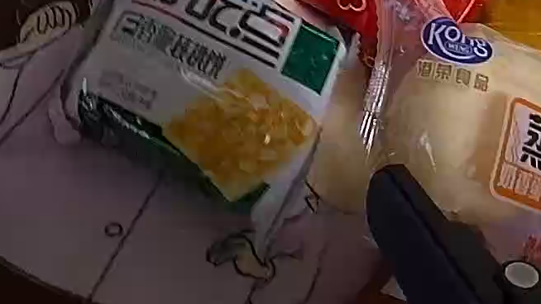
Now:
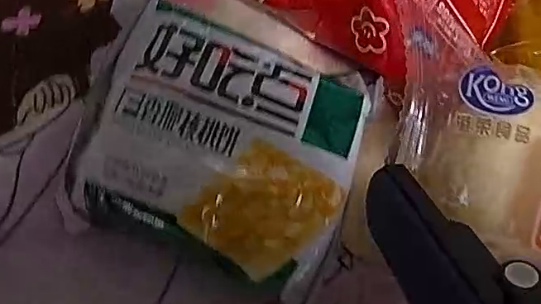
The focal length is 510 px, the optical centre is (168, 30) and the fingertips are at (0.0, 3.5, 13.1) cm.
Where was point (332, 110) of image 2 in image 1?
[310, 50]
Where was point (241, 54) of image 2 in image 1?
out of view
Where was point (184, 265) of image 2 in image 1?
[165, 182]
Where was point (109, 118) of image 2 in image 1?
[108, 36]
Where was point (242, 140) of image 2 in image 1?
[228, 66]
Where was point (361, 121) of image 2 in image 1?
[335, 64]
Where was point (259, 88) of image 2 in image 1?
[246, 22]
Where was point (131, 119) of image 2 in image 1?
[128, 37]
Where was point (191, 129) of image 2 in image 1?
[182, 51]
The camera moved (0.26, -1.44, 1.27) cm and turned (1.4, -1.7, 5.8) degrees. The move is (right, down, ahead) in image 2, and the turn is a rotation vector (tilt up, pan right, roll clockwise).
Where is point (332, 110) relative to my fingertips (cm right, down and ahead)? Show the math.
Match in image 1: (310, 50)
Lens distortion: small
With the camera's turn undone = (310, 50) rotated by (-1.4, 1.7, -5.8) degrees = (329, 47)
Disparity in y = 47 - 110 = -63 px
Pixels from centre = 47 - 30 = 17 px
Depth = (focal length * move down - pixels from centre * move ahead) / disparity = (510 * (-1.44) - 17 * 1.27) / (-63) = (-734.4 - 21.59) / (-63) = -755.99 / (-63) = 12.0 cm
Right of the camera: about 4.0 cm
Down from the camera: about 2.0 cm
Offset = (right, down, depth) - fingertips = (4.0, 2.0, 12.0) - (0.0, 3.5, 13.1) = (4.0, -1.5, -1.1) cm
Between the fingers? maybe
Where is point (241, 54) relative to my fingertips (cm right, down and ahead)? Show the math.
Match in image 1: out of view, so can't triangulate
Estimated depth: about 12.1 cm
Right of the camera = (x - centre x) * depth / focal length = (241 - 168) * 12.1 / 510 = 1.7 cm
Down from the camera = (y - centre y) * depth / focal length = (54 - 30) * 12.1 / 510 = 0.6 cm
Offset = (right, down, depth) - fingertips = (1.7, 0.6, 12.1) - (0.0, 3.5, 13.1) = (1.7, -2.9, -1.0) cm
Between the fingers? no
